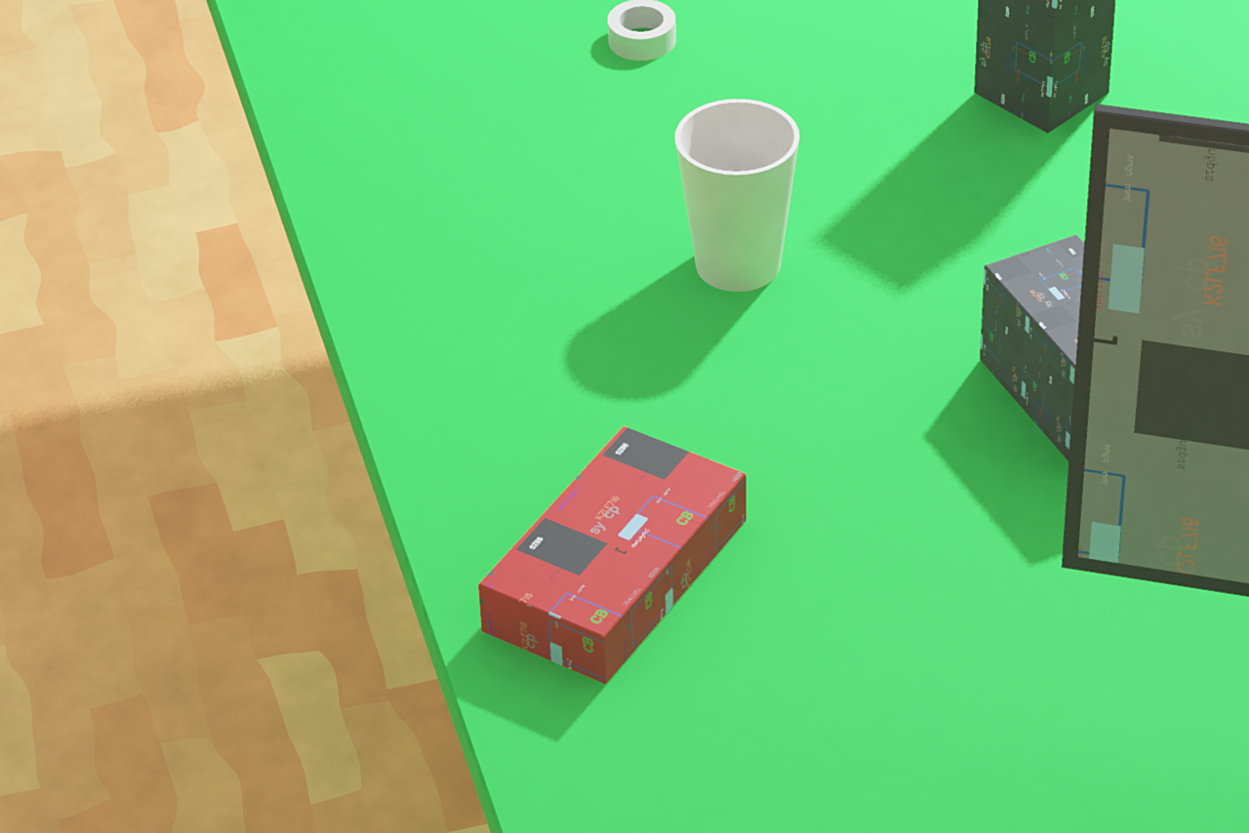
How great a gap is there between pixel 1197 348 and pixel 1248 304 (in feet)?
0.137

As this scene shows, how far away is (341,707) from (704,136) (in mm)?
813

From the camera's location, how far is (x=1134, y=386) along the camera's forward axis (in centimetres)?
198.0

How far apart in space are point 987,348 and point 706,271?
0.199 meters

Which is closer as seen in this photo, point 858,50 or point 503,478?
point 503,478

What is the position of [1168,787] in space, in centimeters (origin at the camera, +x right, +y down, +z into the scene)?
(30.7, 21.0, 208.9)

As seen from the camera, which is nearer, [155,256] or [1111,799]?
[1111,799]

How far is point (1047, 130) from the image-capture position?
2545 millimetres

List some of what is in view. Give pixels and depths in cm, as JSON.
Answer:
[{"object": "box", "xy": [613, 554], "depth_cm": 218.6}, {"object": "cup", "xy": [737, 189], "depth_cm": 235.9}]

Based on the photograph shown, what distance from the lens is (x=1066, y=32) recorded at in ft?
8.205

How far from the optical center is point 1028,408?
232.4 cm

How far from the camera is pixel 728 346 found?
2387 mm

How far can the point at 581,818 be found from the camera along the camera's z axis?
82.03 inches

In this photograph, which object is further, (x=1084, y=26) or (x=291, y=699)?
(x=291, y=699)

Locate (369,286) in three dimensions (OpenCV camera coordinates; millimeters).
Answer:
(-169, -86, 2443)

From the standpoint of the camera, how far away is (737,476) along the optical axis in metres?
2.234

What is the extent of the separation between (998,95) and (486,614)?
61.4 centimetres

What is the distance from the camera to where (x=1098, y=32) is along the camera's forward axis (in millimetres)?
2531
